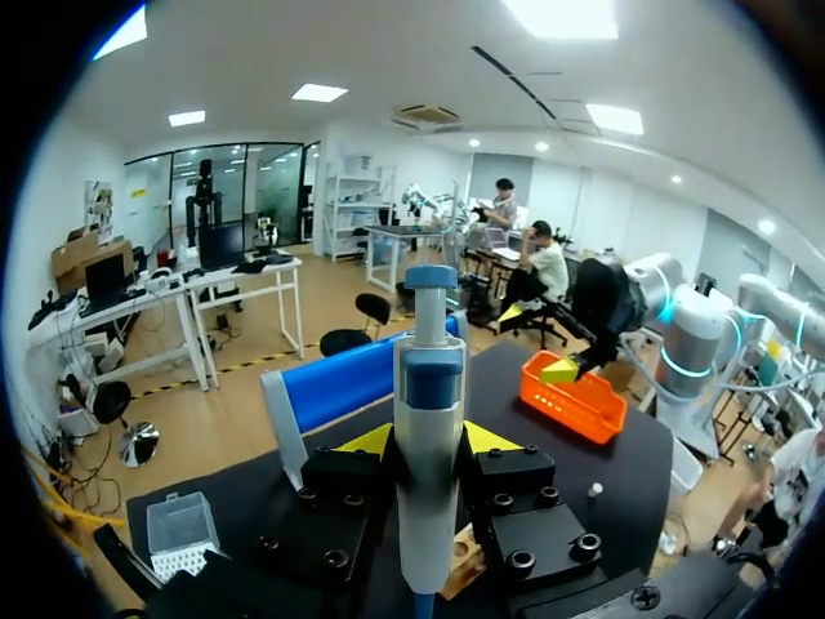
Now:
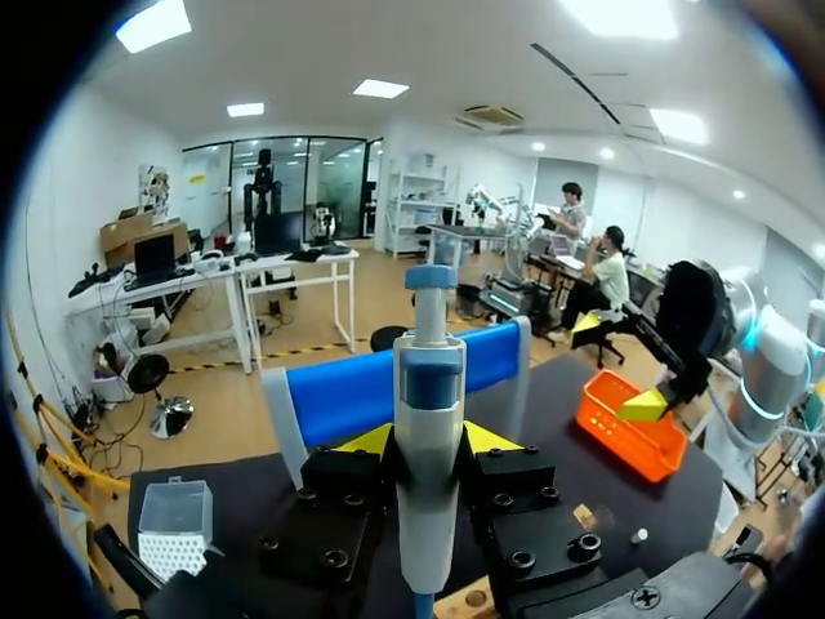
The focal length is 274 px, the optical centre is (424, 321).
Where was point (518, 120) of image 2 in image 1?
[454, 118]
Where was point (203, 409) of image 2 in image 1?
[166, 432]
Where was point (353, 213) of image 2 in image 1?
[291, 218]
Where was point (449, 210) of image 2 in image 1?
[385, 210]
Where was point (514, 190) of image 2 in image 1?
[449, 187]
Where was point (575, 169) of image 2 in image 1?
[510, 163]
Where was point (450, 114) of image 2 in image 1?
[386, 114]
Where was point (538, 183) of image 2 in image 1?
[472, 179]
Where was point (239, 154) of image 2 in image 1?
[178, 164]
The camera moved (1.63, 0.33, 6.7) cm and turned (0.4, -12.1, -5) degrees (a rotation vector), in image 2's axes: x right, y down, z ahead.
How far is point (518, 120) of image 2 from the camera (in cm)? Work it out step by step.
In image 1: (454, 118)
Lens distortion: too large to triangulate
Depth by eye ~ 311.1 cm
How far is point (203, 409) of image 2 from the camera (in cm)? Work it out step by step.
In image 1: (166, 432)
Lens distortion: too large to triangulate
Depth by eye ~ 122.7 cm
